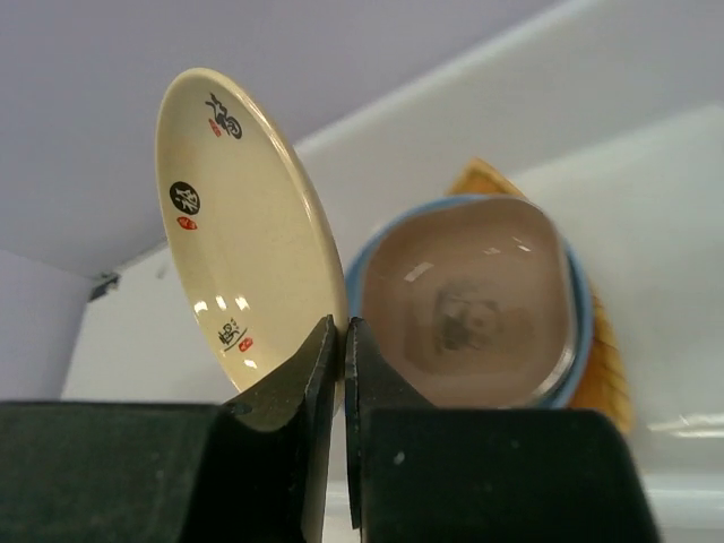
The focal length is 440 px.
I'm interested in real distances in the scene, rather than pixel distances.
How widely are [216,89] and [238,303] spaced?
10.6 centimetres

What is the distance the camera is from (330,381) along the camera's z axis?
9.0 cm

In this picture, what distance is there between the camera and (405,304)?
331 millimetres

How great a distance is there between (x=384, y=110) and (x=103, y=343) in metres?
0.695

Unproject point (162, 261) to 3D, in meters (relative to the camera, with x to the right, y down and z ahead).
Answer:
(-0.349, -0.029, 0.769)

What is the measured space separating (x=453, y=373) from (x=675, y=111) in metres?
0.268

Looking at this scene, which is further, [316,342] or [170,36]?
[170,36]

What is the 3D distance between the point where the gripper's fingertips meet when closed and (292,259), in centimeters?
3.7

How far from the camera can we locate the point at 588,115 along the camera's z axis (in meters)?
0.350

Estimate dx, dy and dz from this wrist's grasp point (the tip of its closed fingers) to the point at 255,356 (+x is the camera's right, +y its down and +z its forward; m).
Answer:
(-0.046, 0.022, 0.066)

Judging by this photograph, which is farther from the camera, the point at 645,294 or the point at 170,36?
the point at 170,36

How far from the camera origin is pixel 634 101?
337 millimetres

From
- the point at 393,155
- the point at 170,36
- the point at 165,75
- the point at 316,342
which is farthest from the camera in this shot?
the point at 165,75

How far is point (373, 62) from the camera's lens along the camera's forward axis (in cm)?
52.7

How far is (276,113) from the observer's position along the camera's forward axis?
591mm

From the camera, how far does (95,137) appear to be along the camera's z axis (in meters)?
0.617

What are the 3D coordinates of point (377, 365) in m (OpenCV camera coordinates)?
(0.003, 0.020, 0.101)

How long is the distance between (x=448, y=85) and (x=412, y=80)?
0.233 meters

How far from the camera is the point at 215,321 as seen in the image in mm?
231

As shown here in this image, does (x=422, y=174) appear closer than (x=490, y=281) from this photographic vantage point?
No

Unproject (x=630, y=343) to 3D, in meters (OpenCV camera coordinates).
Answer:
(0.186, 0.045, 0.305)

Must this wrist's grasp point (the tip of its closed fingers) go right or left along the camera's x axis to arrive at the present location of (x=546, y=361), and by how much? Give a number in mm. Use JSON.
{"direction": "right", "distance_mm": 112}

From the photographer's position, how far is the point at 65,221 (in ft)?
2.541

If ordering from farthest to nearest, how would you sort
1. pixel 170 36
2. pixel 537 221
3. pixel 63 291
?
1. pixel 63 291
2. pixel 170 36
3. pixel 537 221

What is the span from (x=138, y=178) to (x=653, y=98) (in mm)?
675

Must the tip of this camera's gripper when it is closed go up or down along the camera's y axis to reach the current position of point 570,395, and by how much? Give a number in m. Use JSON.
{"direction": "down", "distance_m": 0.049}

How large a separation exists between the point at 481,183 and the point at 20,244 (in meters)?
0.881
